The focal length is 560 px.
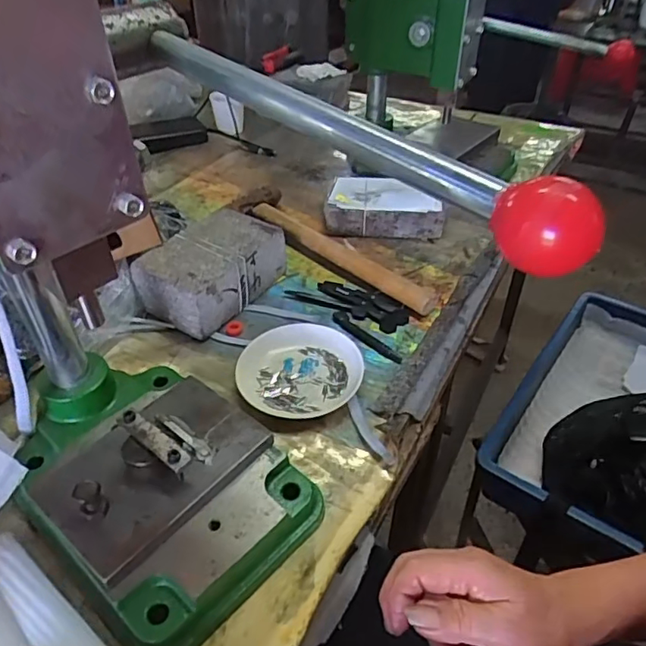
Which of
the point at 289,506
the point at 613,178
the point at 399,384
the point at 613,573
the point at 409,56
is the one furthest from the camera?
the point at 613,178

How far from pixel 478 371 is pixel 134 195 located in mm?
1087

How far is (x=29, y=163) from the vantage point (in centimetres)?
23.4

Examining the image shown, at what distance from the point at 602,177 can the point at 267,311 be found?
137.1 centimetres

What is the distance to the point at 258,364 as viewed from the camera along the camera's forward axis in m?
0.54

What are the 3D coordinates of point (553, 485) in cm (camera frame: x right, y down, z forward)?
(25.1, 17.7, 60.4)

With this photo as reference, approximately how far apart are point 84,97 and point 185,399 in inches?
10.59

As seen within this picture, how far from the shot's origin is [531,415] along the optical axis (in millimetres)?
739

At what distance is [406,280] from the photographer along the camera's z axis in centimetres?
62.4

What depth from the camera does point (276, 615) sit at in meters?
0.37

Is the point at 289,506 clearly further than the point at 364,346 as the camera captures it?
No

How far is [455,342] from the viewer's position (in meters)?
0.57

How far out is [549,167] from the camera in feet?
2.68

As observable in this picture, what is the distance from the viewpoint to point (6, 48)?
20.9 cm

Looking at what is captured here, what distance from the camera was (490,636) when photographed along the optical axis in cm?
30.6

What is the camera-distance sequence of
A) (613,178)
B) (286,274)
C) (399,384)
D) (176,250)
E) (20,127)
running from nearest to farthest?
(20,127), (399,384), (176,250), (286,274), (613,178)

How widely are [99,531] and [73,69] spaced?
28.5 centimetres

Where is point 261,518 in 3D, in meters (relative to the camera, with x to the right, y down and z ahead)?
(-0.043, 0.137, 0.389)

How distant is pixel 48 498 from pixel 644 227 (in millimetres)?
1534

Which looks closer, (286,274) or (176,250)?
(176,250)

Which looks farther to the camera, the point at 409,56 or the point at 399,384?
the point at 409,56

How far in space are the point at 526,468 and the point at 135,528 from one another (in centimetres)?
51.9

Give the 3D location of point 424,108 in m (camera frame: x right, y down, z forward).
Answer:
(0.182, -0.384, 0.992)
